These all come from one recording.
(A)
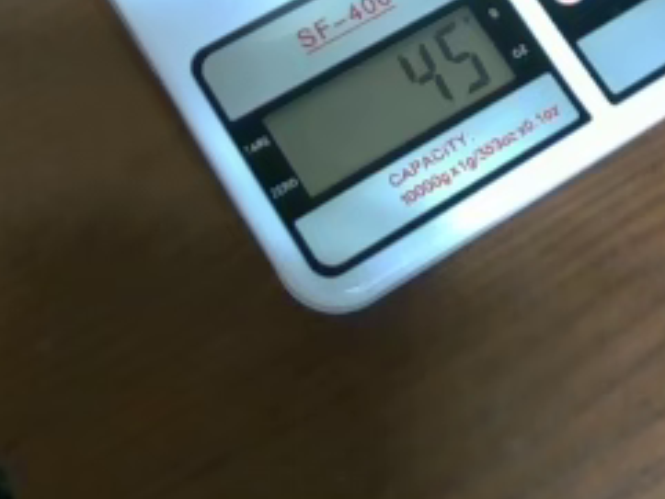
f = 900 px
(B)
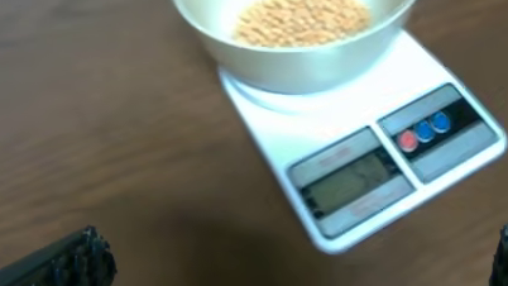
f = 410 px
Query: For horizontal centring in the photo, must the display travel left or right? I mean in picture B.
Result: Left
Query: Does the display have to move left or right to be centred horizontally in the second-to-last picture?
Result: Left
